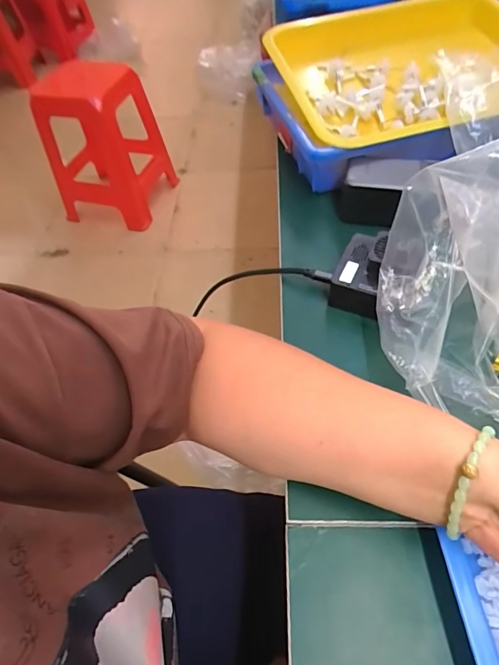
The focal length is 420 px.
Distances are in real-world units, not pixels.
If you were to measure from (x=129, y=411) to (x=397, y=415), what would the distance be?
16.1cm

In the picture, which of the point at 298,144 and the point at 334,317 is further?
the point at 298,144

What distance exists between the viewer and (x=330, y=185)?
1.573 feet

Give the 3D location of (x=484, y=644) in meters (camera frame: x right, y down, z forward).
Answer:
(0.133, 0.177, 0.236)

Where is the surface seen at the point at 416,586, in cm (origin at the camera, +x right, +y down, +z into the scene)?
(10.5, 15.9, 26.1)

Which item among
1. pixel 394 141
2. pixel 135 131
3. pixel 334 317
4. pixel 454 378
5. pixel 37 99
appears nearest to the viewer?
pixel 454 378

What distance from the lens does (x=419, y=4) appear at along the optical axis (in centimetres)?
57.3

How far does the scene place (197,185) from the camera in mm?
1701

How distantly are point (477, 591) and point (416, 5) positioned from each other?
0.692 metres

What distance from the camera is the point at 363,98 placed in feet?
1.623

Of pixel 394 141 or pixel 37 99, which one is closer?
pixel 394 141

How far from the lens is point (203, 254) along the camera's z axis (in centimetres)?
150.3

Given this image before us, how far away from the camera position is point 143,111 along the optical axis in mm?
1485

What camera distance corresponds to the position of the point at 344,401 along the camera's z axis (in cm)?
25.8

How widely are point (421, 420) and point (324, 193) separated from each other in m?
0.338

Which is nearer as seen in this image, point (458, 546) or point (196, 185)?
point (458, 546)

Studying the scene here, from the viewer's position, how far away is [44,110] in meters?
1.341

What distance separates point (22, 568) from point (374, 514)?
0.214m

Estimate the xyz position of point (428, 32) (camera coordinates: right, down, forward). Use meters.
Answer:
(0.248, -0.417, 0.579)

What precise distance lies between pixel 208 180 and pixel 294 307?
1.401 meters

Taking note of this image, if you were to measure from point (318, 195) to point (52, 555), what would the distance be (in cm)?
44.0

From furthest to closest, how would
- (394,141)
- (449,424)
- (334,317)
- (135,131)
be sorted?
1. (135,131)
2. (394,141)
3. (334,317)
4. (449,424)

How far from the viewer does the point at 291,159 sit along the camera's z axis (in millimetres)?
532
